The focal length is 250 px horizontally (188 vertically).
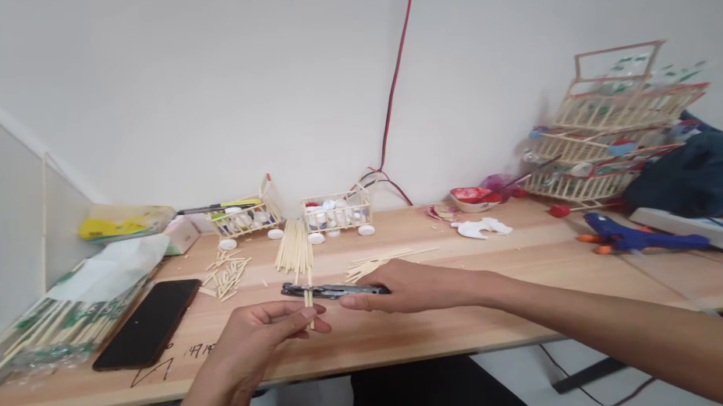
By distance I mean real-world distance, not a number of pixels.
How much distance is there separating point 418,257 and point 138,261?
49.0 cm

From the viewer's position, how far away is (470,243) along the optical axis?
46.9cm

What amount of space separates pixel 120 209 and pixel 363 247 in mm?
490

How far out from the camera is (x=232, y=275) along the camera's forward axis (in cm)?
38.7

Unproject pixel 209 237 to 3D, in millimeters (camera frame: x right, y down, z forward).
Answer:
(-347, 105, 513)

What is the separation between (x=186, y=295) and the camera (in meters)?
0.338

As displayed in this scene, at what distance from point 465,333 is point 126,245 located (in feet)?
1.879

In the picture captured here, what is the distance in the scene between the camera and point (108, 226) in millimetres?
389

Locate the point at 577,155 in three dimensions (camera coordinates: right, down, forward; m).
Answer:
(0.385, -0.109, 0.526)

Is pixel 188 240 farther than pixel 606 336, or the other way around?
pixel 188 240

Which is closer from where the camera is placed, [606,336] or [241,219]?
[606,336]

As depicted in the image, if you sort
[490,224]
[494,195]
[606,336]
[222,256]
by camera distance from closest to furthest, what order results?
1. [606,336]
2. [222,256]
3. [490,224]
4. [494,195]

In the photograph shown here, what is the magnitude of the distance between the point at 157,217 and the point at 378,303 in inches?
18.08

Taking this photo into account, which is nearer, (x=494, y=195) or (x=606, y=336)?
(x=606, y=336)

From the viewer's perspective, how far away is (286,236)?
488 mm

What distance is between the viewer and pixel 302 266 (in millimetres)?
404

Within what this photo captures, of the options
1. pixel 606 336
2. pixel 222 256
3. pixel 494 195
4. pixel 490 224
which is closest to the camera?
pixel 606 336

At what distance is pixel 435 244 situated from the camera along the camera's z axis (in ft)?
1.539

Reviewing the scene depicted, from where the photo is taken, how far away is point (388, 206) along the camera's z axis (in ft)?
1.970

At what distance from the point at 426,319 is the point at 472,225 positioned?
280mm

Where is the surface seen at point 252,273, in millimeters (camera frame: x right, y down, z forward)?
(-188, 161, 390)

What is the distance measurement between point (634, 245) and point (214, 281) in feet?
2.177

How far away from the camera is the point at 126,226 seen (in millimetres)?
391
